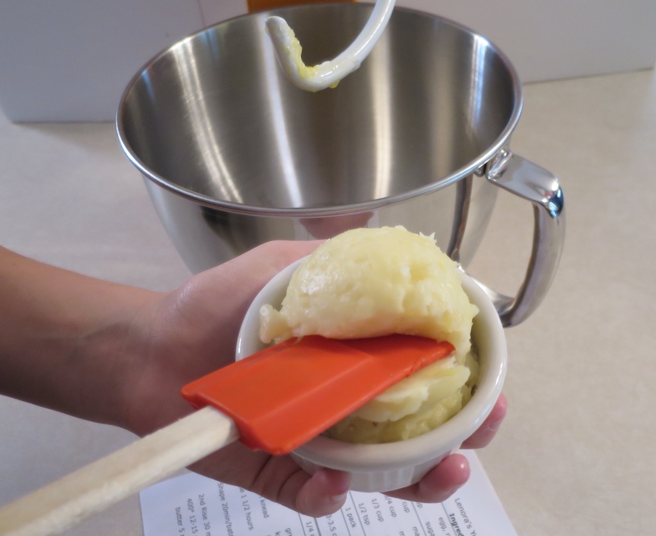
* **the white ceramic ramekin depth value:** 26 centimeters
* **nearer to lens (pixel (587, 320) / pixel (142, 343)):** pixel (142, 343)
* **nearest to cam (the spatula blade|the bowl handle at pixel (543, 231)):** the spatula blade
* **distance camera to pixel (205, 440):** 23 centimeters
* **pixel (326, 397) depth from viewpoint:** 25 centimeters
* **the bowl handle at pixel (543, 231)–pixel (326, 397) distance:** 18 centimeters
